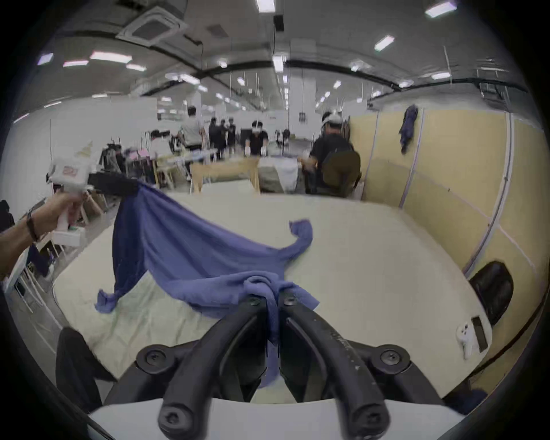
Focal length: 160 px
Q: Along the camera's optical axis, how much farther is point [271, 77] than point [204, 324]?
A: 517 cm.
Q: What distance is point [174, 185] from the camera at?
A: 295 cm.
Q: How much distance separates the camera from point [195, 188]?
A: 123 cm.
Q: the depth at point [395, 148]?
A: 142 cm.
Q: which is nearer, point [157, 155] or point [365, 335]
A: Point [365, 335].
